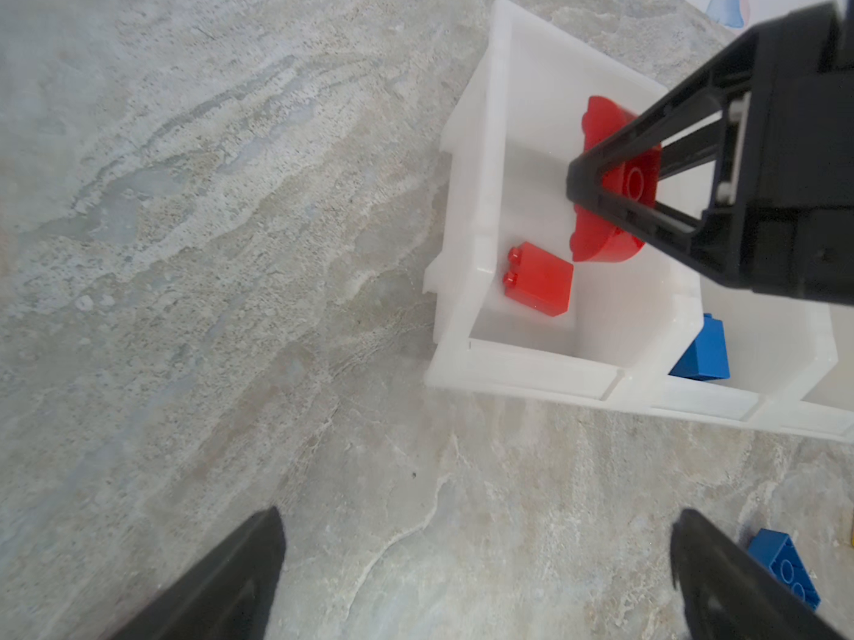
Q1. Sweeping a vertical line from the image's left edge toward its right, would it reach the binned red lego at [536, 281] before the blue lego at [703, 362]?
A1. yes

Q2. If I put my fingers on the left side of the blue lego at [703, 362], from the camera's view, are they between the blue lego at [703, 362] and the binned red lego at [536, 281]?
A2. yes

